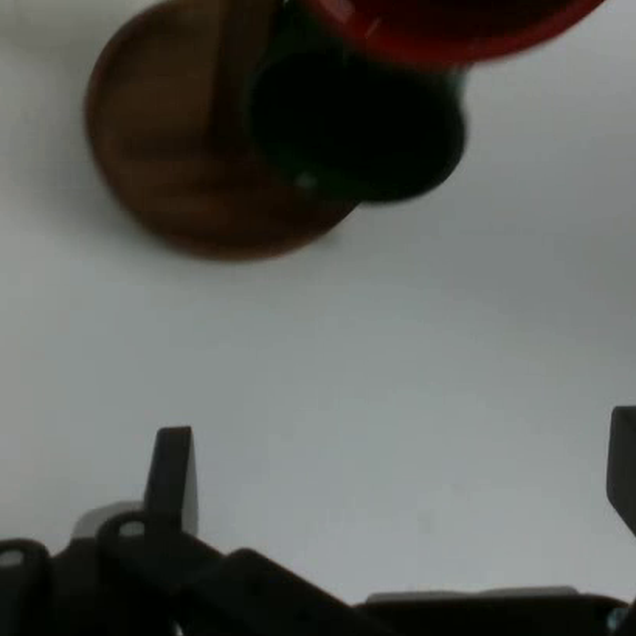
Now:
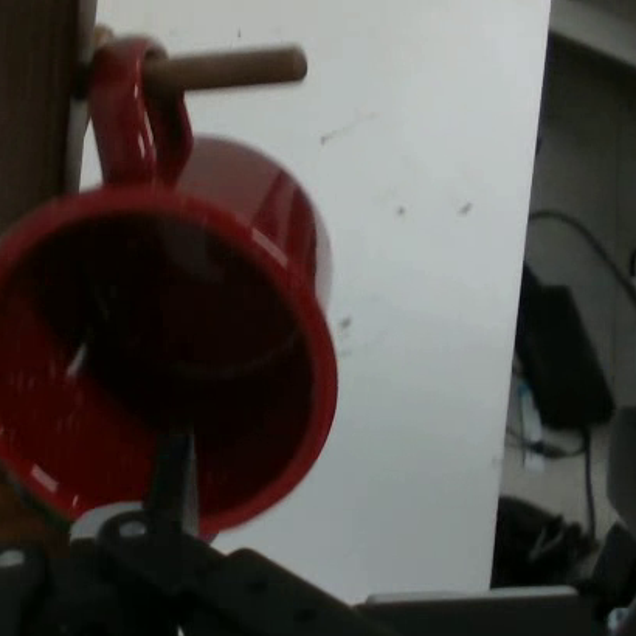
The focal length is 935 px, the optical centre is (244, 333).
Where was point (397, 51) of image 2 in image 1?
out of view
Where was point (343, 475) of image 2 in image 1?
[556, 148]
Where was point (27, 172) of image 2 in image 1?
out of view
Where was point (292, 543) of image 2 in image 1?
[506, 214]
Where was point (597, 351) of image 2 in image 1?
out of view
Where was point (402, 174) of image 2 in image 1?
out of view
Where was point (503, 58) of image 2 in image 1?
out of view
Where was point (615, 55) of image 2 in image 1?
out of view
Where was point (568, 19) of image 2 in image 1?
out of view
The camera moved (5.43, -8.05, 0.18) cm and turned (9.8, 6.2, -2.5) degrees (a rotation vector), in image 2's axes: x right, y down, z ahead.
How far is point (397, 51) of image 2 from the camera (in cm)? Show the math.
Match in image 1: out of view, so can't triangulate
Estimated depth ≈ 68.0 cm
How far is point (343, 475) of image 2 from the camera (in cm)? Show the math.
Match in image 1: (556, 148)
Lens distortion: small
Without the rotation = (556, 148) rotated by (-9.8, -6.2, 2.5) degrees = (446, 324)
Disparity in y = 324 - 475 = -151 px
Pixels from centre = 324 - 333 = -9 px
Depth = (focal length · move down - pixels from centre · move ahead) / disparity = (935 · (-8.05) - (-9) · 0.18) / (-151) = (-7526.75 - (-1.62)) / (-151) = -7525.13 / (-151) = 49.8 cm
